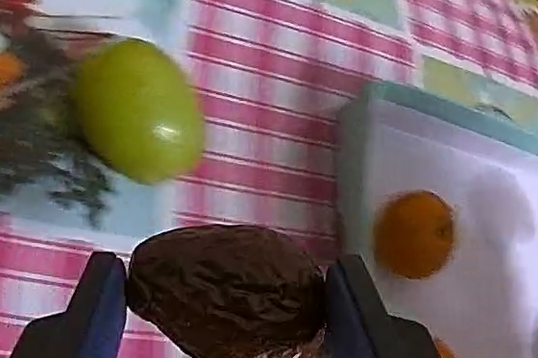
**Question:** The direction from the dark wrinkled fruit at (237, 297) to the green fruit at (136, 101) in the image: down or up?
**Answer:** up

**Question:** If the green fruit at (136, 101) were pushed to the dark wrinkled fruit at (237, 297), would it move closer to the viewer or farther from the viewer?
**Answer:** closer

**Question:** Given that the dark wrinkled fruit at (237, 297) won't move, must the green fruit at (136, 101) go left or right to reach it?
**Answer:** right

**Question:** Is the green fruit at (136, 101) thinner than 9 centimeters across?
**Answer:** yep

